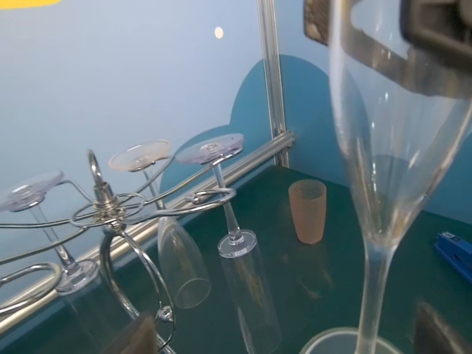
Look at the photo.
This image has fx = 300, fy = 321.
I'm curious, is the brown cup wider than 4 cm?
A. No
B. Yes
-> B
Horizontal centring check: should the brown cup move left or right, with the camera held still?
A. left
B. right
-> A
